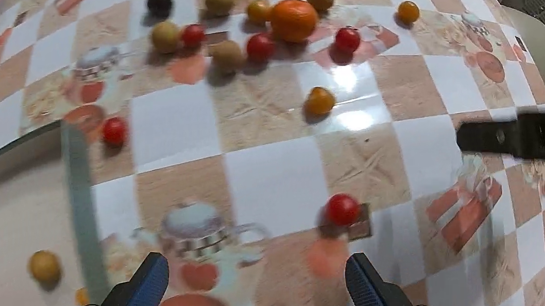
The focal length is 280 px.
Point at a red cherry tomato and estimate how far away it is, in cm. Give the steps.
Location: (341, 209)
Edge pixels: (337, 225), (347, 195)
Size in the image = √((347 − 337)² + (225 − 195)²) = 32 px
Real size ≈ 2.0 cm
Depth = focal length × real size ÷ size in the image = 280 × 2.0 ÷ 32 = 17.5 cm
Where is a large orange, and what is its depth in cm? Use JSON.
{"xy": [294, 18], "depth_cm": 17.6}
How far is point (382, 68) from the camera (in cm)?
20.2
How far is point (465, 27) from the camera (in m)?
0.216
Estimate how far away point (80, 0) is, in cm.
21.7
